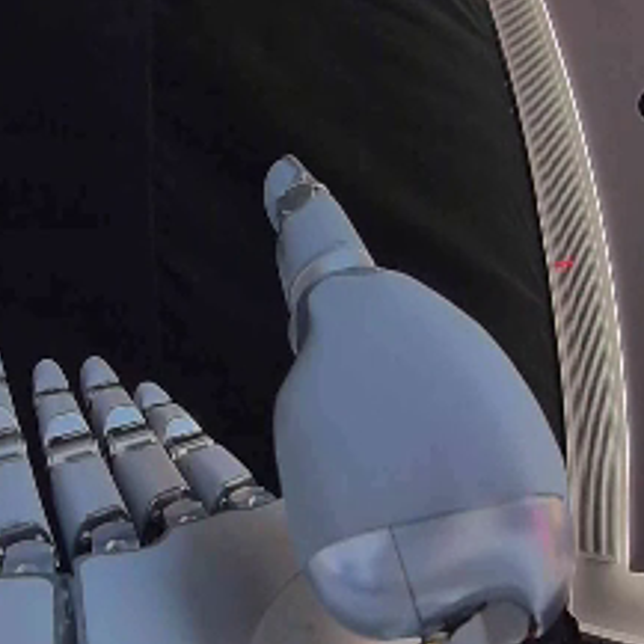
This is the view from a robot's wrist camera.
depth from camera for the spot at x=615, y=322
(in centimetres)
111.9
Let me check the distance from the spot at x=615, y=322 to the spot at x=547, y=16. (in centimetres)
89.6
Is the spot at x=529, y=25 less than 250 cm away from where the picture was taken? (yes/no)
yes
